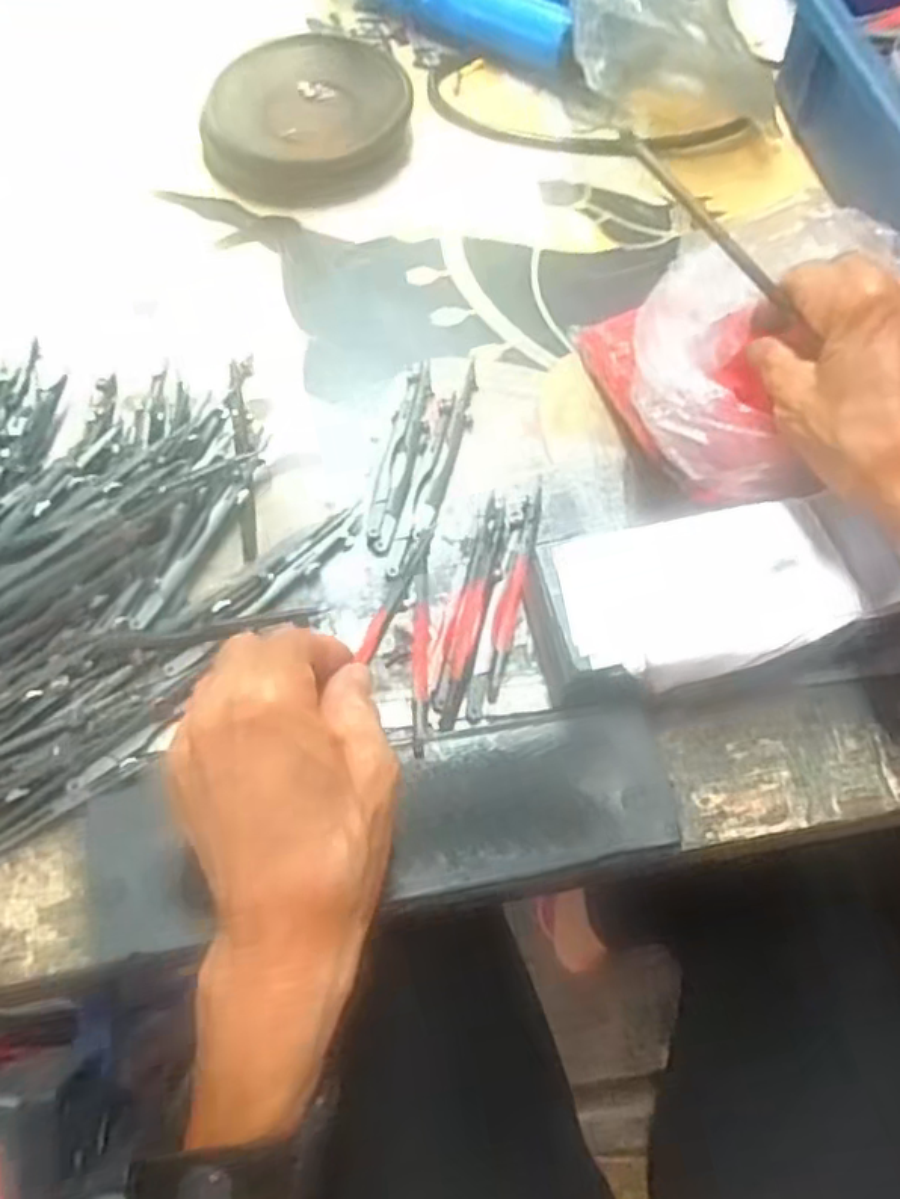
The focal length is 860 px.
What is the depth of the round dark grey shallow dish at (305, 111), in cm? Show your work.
Edge pixels: (199, 120), (409, 120)
Physical size ≈ 12.2 cm
Apparent size = 409 − 199 = 210 px
Distance = focal length × physical size / apparent size = 860 × 12.2 / 210 = 50.0 cm
